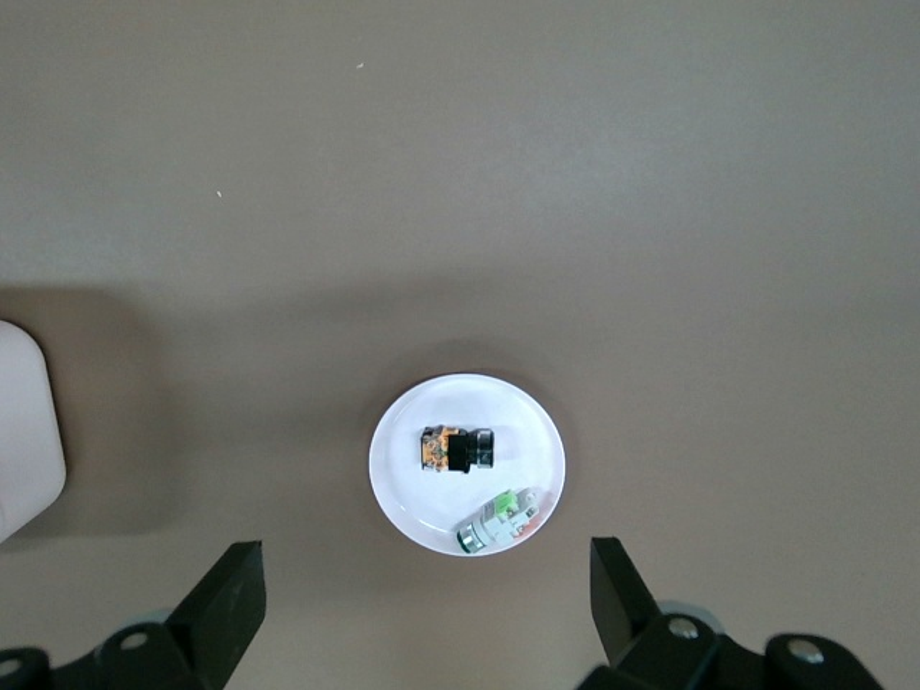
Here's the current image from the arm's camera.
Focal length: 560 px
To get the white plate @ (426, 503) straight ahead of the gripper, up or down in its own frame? down
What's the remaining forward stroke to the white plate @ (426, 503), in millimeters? 371 mm
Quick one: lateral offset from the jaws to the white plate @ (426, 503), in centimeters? left: 2.2 cm
